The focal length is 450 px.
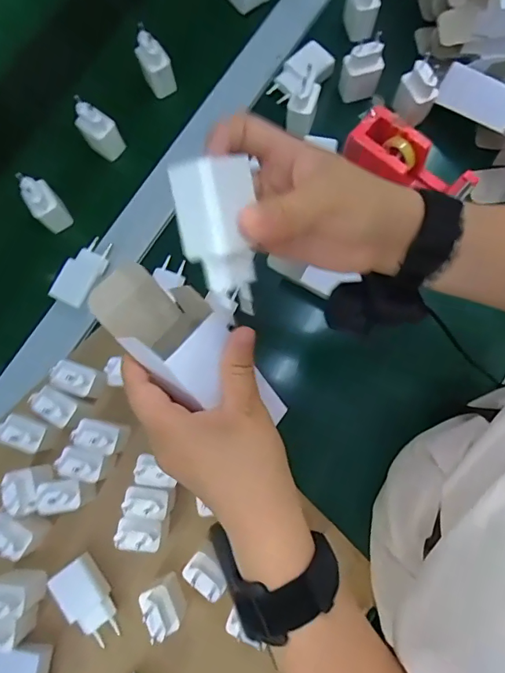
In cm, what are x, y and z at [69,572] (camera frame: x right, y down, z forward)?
(-17.1, 22.1, 42.5)

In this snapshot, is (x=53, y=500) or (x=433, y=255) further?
(x=53, y=500)

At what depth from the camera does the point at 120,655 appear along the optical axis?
0.425m

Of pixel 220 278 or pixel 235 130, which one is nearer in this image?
pixel 220 278

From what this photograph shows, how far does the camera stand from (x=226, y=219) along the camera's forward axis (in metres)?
0.215

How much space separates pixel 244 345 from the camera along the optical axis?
257mm

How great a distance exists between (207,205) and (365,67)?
0.387 meters

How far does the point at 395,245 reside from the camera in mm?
264

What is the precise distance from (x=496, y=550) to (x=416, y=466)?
6.41 inches

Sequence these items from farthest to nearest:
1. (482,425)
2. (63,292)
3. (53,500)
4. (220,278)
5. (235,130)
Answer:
1. (63,292)
2. (53,500)
3. (482,425)
4. (235,130)
5. (220,278)

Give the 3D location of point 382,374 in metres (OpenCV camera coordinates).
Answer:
(0.135, 0.039, 0.471)

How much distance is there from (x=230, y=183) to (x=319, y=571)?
0.666 ft

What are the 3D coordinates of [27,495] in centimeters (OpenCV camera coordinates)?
(-20.3, 14.3, 40.9)

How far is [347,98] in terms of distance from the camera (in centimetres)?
53.4

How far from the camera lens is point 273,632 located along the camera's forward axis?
0.773 feet

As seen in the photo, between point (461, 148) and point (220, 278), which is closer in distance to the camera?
point (220, 278)

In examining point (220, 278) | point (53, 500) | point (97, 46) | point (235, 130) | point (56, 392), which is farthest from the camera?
point (97, 46)

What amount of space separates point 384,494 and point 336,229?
23.9 cm

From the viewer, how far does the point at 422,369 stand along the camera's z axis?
18.07 inches

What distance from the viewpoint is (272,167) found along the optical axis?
256 millimetres

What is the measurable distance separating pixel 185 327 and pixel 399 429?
282 millimetres

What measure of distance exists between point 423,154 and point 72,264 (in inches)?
14.89

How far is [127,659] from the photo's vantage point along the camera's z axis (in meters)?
0.426
